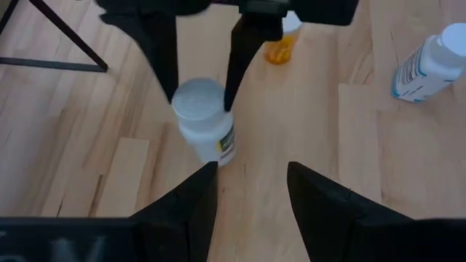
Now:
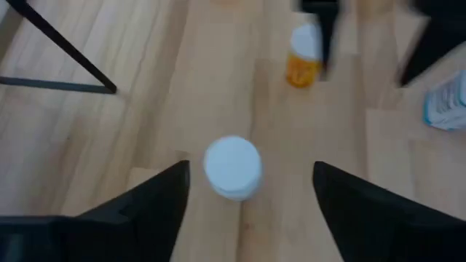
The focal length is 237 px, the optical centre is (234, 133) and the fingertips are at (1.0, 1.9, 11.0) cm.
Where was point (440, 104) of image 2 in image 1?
[405, 76]
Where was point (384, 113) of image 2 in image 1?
[356, 89]
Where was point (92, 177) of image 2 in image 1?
[83, 147]
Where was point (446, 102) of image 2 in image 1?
[409, 74]
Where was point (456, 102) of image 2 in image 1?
[417, 72]
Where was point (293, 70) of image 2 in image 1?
[271, 48]
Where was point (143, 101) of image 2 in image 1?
[132, 78]
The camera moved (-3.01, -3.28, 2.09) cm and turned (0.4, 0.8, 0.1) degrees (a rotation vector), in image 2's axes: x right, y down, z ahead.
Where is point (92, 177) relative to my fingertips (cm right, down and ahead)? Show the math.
Same point in image 1: (83, 147)
Lens distortion: small
Without the rotation = (83, 147) rotated by (-0.4, -0.8, -0.1) degrees = (78, 149)
Parallax in y = 149 - 177 = -28 px
Pixels from centre = 149 - 133 = 16 px
Depth = (focal length × move down - pixels from centre × move ahead) / parallax = (237 × (-3.28) - 16 × 2.09) / (-28) = (-777.36 - 33.44) / (-28) = -810.8 / (-28) = 29.0 cm
Right of the camera ≈ -17.7 cm
Down from the camera ≈ 5.6 cm
From the fingertips = (right, down, depth) - fingertips = (-17.7, 5.6, 29.0) - (1.0, 1.9, 11.0) = (-18.7, 3.7, 18.0) cm
Would the fingertips close on that exact spot? no
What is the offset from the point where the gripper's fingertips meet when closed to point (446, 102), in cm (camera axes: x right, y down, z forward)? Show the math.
Same point in image 1: (409, 74)
Lens distortion: small
Without the rotation = (409, 74) rotated by (-0.4, -0.8, -0.1) degrees = (404, 76)
Parallax in x = 404 - 446 = -42 px
Pixels from centre = 404 - 234 = 170 px
Depth = (focal length × move right - pixels from centre × move ahead) / parallax = (237 × (-3.01) - 170 × 2.09) / (-42) = (-713.37 - 355.3) / (-42) = -1068.67 / (-42) = 25.4 cm
Right of the camera ≈ 23.1 cm
Down from the camera ≈ -3.3 cm
From the fingertips = (right, down, depth) - fingertips = (23.1, -3.3, 25.4) - (1.0, 1.9, 11.0) = (22.1, -5.2, 14.4) cm
Would the fingertips close on that exact spot? no
